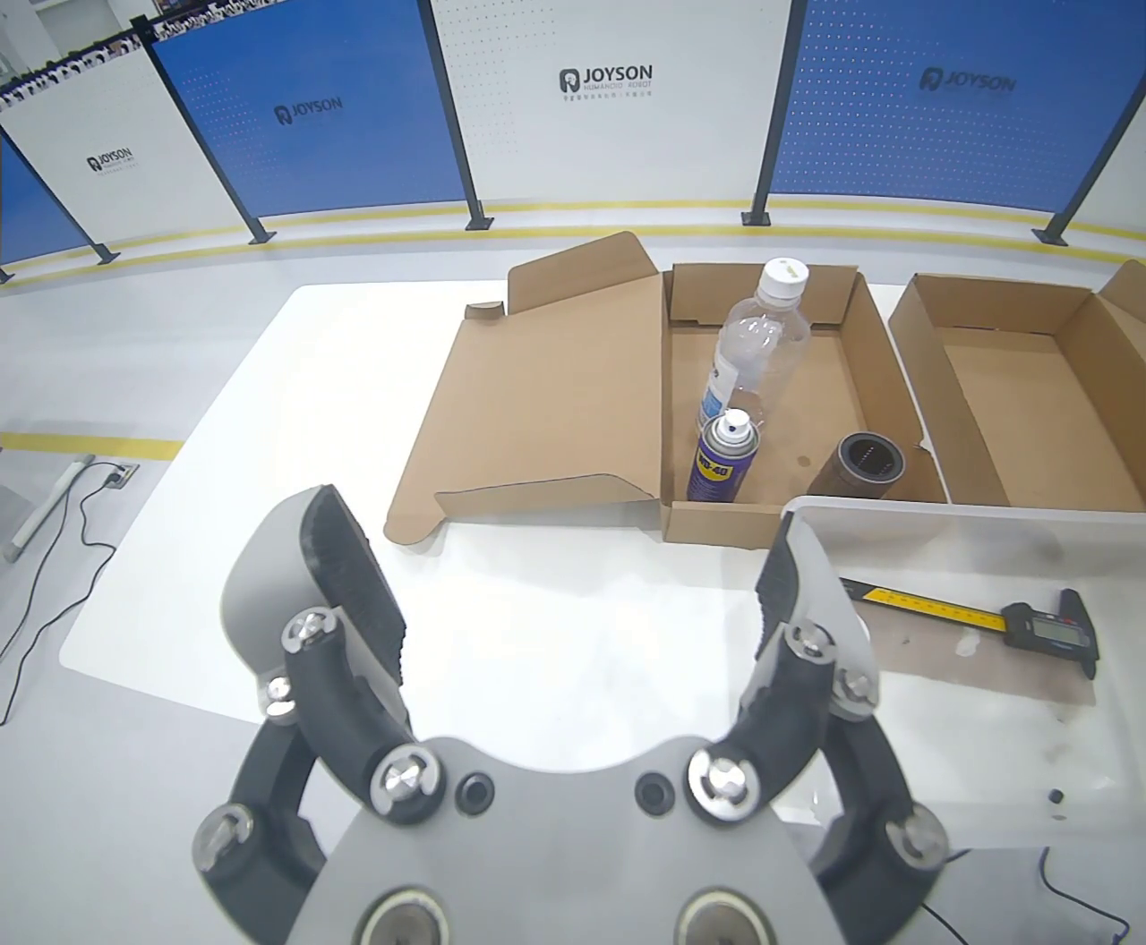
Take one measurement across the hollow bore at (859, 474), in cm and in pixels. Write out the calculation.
Actual size ≈ 4.9 cm
Endpoints: (831, 455), (886, 493)
Apparent size = √((886 - 831)² + (493 - 455)²) = 67 px
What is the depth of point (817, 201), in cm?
201.4
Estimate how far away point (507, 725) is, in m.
0.325
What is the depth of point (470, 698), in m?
0.338
